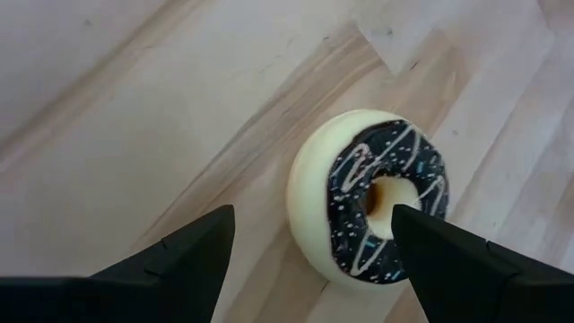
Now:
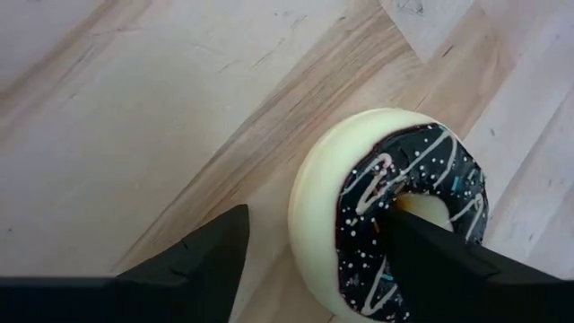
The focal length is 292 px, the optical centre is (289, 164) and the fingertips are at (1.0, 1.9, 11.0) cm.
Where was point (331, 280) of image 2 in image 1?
[325, 246]
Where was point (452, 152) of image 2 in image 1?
[416, 142]
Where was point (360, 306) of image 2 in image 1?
[349, 268]
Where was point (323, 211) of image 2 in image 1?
[316, 189]
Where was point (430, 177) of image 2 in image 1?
[399, 162]
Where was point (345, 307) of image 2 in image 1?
[337, 269]
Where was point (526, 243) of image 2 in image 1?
[491, 228]
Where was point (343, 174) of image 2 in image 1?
[331, 160]
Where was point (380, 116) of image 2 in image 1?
[359, 114]
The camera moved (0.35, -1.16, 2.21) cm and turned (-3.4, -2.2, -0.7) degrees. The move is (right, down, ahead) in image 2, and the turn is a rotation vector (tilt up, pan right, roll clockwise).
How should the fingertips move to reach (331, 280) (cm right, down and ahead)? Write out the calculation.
In image 1: (325, 246)
Lens distortion: small
Without the rotation = (325, 246) rotated by (3.4, 2.2, 0.7) degrees = (335, 228)
Disparity in y = 228 − 280 = -52 px
Pixels from centre = 228 − 164 = 64 px
Depth = (focal length × move down − pixels from centre × move ahead) / disparity = (292 × (-1.16) − 64 × 2.21) / (-52) = (-338.72 − 141.44) / (-52) = -480.16 / (-52) = 9.2 cm
Right of the camera = (x − centre x) × depth / focal length = (331 − 289) × 9.2 / 292 = 1.3 cm
Down from the camera = (y − centre y) × depth / focal length = (280 − 164) × 9.2 / 292 = 3.7 cm
From the fingertips = (right, down, depth) − fingertips = (1.3, 3.7, 9.2) − (1.0, 1.9, 11.0) = (0.3, 1.8, -1.8) cm
Would closing now pinch that exact spot? maybe
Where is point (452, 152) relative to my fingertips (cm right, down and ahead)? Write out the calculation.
In image 1: (416, 142)
Lens distortion: small
Without the rotation = (416, 142) rotated by (3.4, 2.2, 0.7) degrees = (431, 126)
Disparity in y = 126 − 152 = -26 px
Pixels from centre = 126 − 164 = -38 px
Depth = (focal length × move down − pixels from centre × move ahead) / disparity = (292 × (-1.16) − (-38) × 2.21) / (-26) = (-338.72 − (-83.98)) / (-26) = -254.74 / (-26) = 9.8 cm
Right of the camera = (x − centre x) × depth / focal length = (452 − 289) × 9.8 / 292 = 5.5 cm
Down from the camera = (y − centre y) × depth / focal length = (152 − 164) × 9.8 / 292 = -0.4 cm
From the fingertips = (right, down, depth) − fingertips = (5.5, -0.4, 9.8) − (1.0, 1.9, 11.0) = (4.5, -2.3, -1.2) cm
Would closing now pinch that exact spot? no
